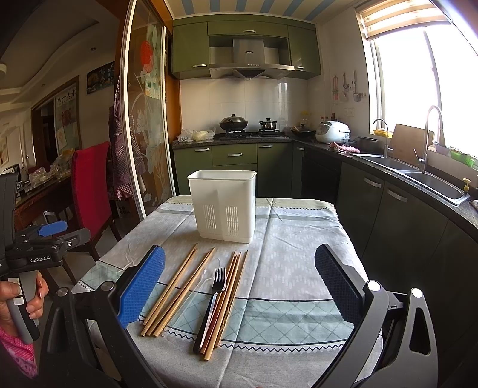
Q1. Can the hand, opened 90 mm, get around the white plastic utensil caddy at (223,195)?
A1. No.

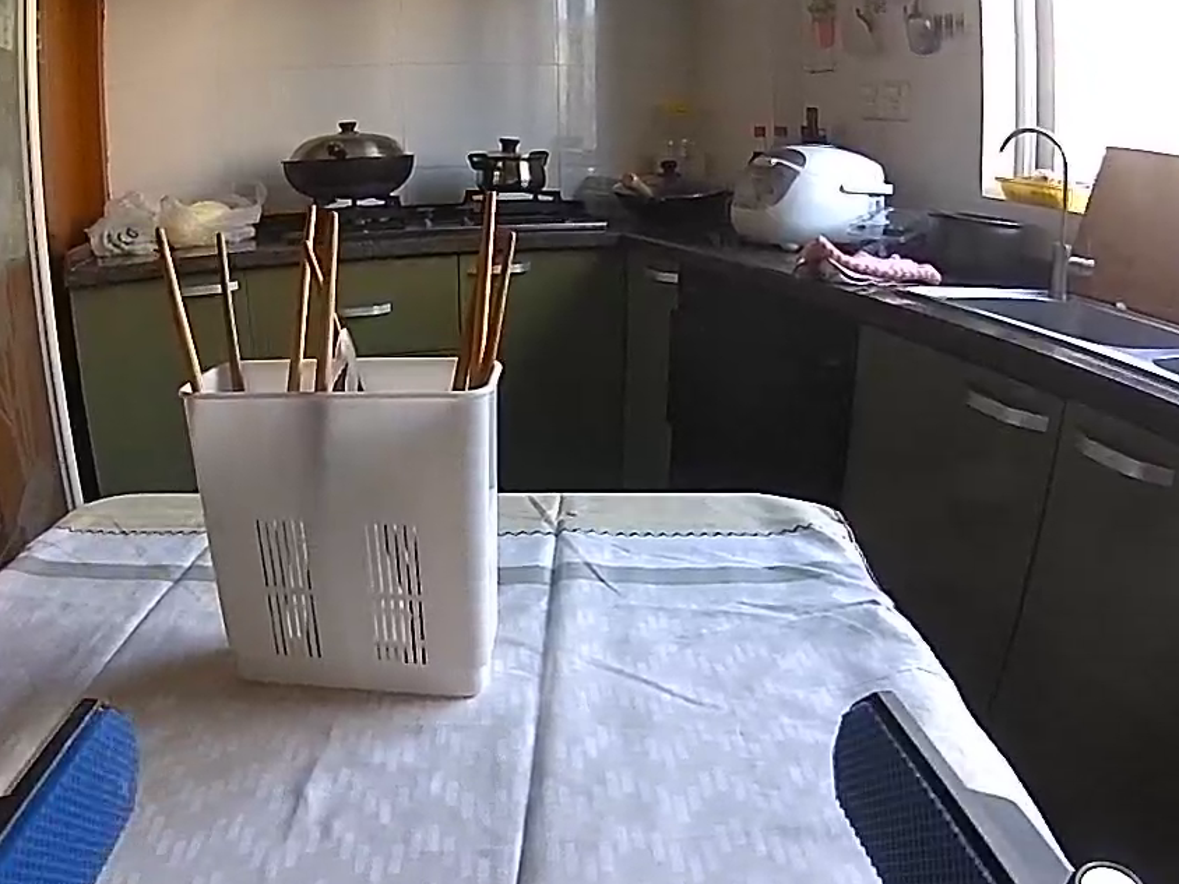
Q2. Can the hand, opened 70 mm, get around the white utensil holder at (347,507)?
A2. No.

